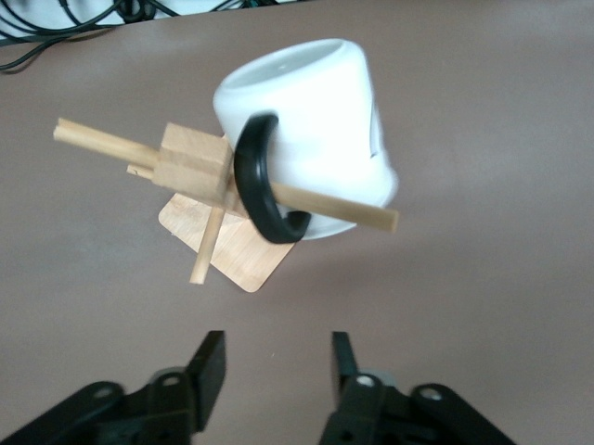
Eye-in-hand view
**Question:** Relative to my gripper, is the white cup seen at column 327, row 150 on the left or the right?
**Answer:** Right.

